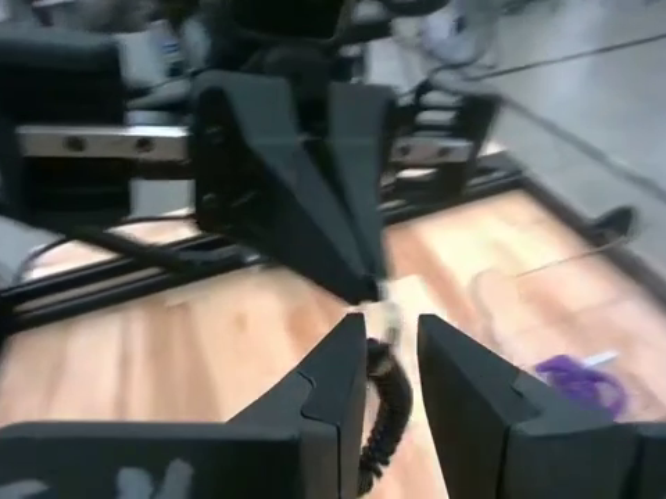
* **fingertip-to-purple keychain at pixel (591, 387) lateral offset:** Right 0.21m.
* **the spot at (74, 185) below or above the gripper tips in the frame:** Above.
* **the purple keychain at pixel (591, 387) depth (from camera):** 0.41m.
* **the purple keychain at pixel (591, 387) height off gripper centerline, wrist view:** Down 0.21m.
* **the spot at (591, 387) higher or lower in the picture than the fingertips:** Lower.
